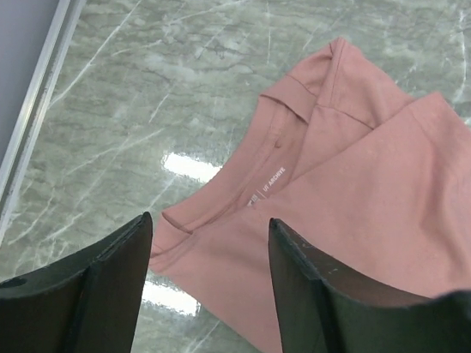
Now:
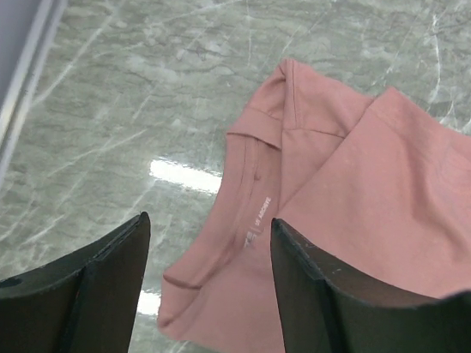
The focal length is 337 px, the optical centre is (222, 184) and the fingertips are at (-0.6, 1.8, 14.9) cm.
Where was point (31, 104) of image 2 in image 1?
[51, 102]
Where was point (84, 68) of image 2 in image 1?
[103, 66]
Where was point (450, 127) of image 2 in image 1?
out of view
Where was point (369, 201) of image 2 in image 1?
[380, 198]
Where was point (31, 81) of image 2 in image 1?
[50, 79]
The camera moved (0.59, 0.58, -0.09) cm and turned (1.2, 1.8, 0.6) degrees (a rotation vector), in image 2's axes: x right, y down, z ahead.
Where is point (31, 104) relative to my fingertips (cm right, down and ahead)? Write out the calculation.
Match in image 1: (51, 102)
Lens distortion: small
Corrected for the turn = (51, 102) rotated by (-1.2, -1.8, -0.6) degrees = (38, 110)
Shift in x = 38 - 31 = 7 px, too small to triangulate
Depth ≈ 29.6 cm
Right of the camera ≈ -17.0 cm
Down from the camera ≈ -7.2 cm
Offset = (right, down, depth) - fingertips = (-17.0, -7.2, 29.6) - (-0.6, 1.8, 14.9) = (-16.4, -9.0, 14.7) cm
Would the fingertips close on that exact spot? no
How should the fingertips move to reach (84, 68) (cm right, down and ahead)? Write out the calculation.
Match in image 1: (103, 66)
Lens distortion: small
Corrected for the turn = (103, 66) rotated by (-1.2, -1.8, -0.6) degrees = (91, 74)
Shift in x = 91 - 84 = 7 px, too small to triangulate
Depth ≈ 29.9 cm
Right of the camera ≈ -12.4 cm
Down from the camera ≈ -10.5 cm
Offset = (right, down, depth) - fingertips = (-12.4, -10.5, 29.9) - (-0.6, 1.8, 14.9) = (-11.8, -12.3, 15.0) cm
Would the fingertips close on that exact spot? no
